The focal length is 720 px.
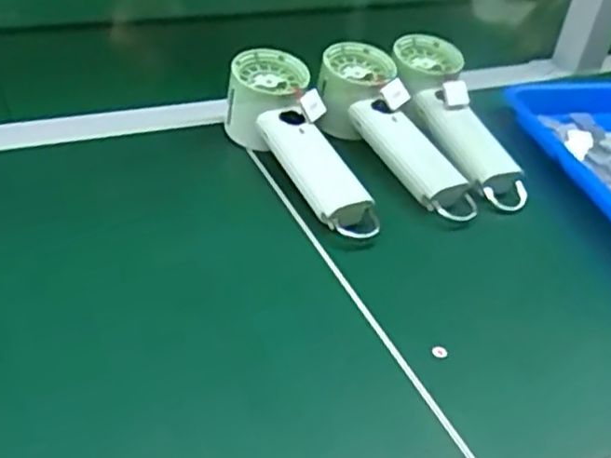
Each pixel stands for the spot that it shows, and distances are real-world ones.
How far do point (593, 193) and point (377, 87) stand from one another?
0.20 m

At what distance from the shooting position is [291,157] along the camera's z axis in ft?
1.84

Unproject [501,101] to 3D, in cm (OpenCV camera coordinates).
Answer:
(19.3, -12.6, 70.6)

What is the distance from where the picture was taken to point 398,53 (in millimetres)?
656

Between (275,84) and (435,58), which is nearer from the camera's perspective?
(275,84)

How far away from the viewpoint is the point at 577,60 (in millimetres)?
800

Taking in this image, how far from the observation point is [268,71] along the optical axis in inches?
23.72

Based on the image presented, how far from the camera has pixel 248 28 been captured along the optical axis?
3.009 ft

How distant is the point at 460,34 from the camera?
6.505 ft

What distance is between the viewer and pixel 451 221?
0.56 metres

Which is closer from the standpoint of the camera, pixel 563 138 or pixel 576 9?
pixel 563 138

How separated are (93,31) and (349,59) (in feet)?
1.10

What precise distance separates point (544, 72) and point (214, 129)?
0.40 meters

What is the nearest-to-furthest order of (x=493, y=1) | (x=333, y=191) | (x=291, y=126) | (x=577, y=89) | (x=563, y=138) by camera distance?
1. (x=333, y=191)
2. (x=291, y=126)
3. (x=563, y=138)
4. (x=577, y=89)
5. (x=493, y=1)

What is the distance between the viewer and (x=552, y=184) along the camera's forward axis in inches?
23.67

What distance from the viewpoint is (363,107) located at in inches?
23.81

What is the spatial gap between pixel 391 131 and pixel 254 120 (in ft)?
0.38

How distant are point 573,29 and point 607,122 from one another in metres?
0.12

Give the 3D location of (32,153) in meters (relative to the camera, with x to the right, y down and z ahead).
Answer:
(-0.219, -0.061, 0.570)

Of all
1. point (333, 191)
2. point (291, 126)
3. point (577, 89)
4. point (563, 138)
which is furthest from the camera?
point (577, 89)

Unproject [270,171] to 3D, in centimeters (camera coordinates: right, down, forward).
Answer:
(-3.0, -4.9, 61.3)

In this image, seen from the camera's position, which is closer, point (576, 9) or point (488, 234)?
point (488, 234)

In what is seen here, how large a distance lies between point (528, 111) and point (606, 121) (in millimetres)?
97
